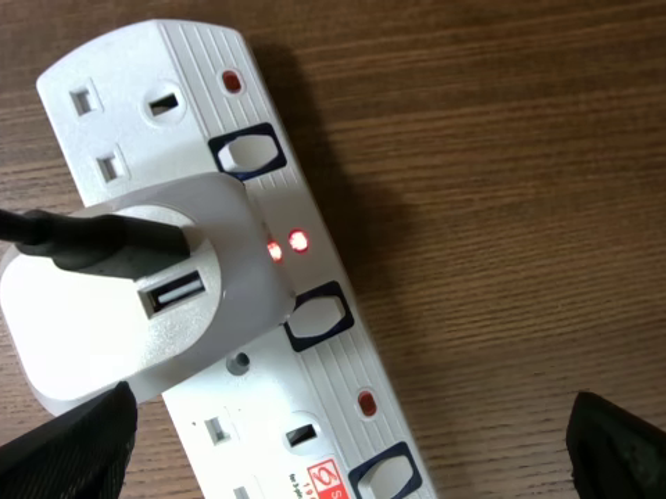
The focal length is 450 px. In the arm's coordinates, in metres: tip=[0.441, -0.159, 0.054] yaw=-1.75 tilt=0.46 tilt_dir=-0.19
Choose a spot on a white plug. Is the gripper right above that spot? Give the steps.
White plug: at (108, 319)
Spot straight below the gripper: (351, 365)
Error right in the picture ≈ -0.056 m
Error up in the picture ≈ 0.017 m
Picture right, in the arm's axes = (cos(yaw), sin(yaw)) = (cos(-1.75), sin(-1.75)) = (-0.178, -0.984)
Picture up, in the arm's axes = (-sin(yaw), cos(yaw)) = (0.984, -0.178)
Move = error right × picture right + error up × picture up = -0.056 × (-0.178, -0.984) + 0.017 × (0.984, -0.178) = (0.027, 0.052) m
Goal = tip + move = (0.441, -0.159) + (0.027, 0.052) = (0.468, -0.107) m
Distance to move = √(0.027² + 0.052²) = 0.059 m
Lined up (within 0.02 m)? 0.059 ≥ 0.02, so no
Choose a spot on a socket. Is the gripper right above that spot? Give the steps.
Socket: at (192, 69)
Spot straight below the gripper: (351, 365)
Error right in the picture ≈ -0.050 m
Error up in the picture ≈ 0.091 m
Picture right, in the arm's axes = (cos(yaw), sin(yaw)) = (cos(-1.75), sin(-1.75)) = (-0.178, -0.984)
Picture up, in the arm's axes = (-sin(yaw), cos(yaw)) = (0.984, -0.178)
Move = error right × picture right + error up × picture up = -0.050 × (-0.178, -0.984) + 0.091 × (0.984, -0.178) = (0.098, 0.033) m
Goal = tip + move = (0.441, -0.159) + (0.098, 0.033) = (0.539, -0.126) m
Distance to move = √(0.098² + 0.033²) = 0.103 m
Lined up (within 0.02 m)? 0.103 ≥ 0.02, so no
